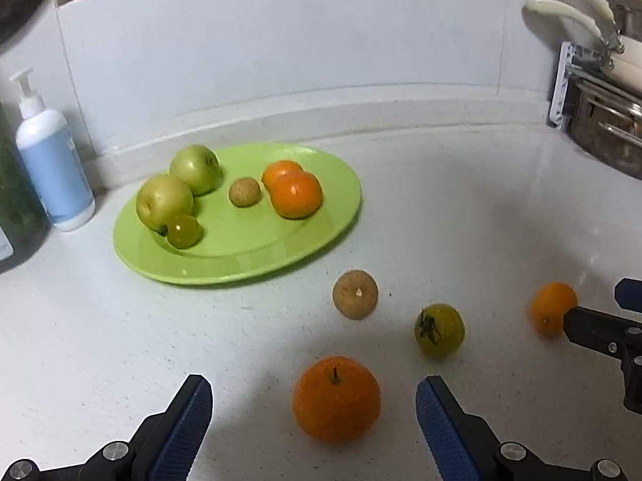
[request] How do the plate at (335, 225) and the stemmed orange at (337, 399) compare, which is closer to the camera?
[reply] the stemmed orange
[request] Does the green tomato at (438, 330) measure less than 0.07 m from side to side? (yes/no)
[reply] yes
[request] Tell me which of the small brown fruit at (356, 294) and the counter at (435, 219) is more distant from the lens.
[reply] the counter
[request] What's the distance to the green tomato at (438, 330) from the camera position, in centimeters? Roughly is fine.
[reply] 18 cm
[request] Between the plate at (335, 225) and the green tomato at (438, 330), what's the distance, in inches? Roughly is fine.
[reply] 5 in
